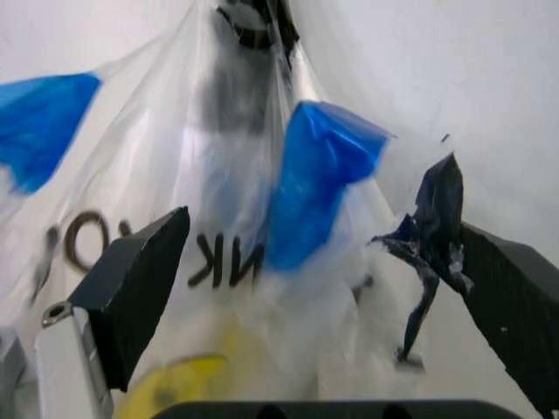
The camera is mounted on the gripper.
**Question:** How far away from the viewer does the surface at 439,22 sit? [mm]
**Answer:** ~200 millimeters

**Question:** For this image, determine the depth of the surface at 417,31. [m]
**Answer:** ~0.205 meters

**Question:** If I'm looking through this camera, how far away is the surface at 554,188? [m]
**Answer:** ~0.216 meters

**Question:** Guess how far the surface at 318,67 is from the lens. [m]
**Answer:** ~0.230 meters

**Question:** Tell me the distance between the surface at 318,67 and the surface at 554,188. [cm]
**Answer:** ~19.6 centimeters

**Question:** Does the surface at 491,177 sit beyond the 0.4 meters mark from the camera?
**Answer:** No

